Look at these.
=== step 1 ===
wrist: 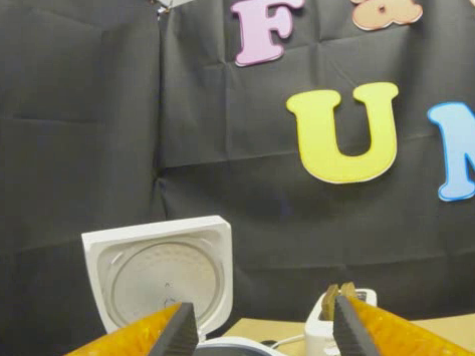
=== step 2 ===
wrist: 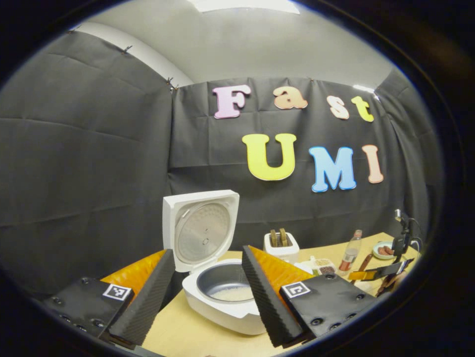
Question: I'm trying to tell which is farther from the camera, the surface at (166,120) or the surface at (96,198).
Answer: The surface at (166,120).

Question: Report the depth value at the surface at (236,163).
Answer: 1064 mm.

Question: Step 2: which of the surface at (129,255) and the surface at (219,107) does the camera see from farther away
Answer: The surface at (219,107).

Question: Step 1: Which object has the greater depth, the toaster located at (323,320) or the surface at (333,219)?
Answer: The surface at (333,219).

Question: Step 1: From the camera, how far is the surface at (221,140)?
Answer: 1189 mm.

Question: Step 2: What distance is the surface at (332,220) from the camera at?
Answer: 947 mm.

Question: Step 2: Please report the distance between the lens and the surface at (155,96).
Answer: 975 mm.

